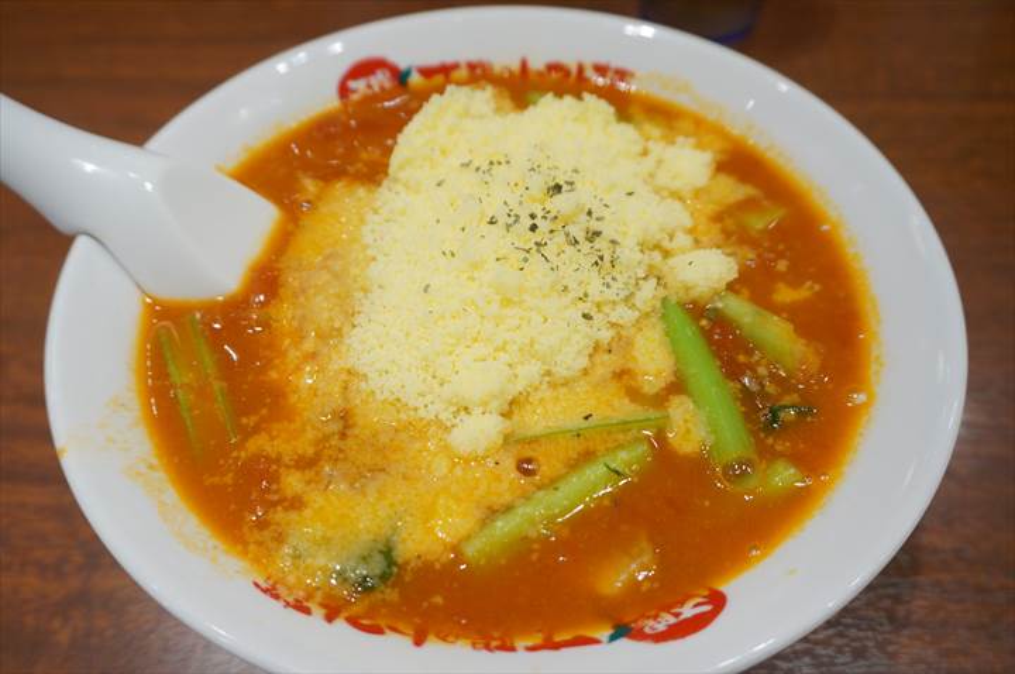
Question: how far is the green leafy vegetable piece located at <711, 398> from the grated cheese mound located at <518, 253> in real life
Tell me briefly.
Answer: Around 2.0 inches, point to point.

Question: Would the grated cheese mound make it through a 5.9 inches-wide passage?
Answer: Yes

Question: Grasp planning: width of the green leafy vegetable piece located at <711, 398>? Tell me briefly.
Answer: About 0.3 inches, judging by the image.

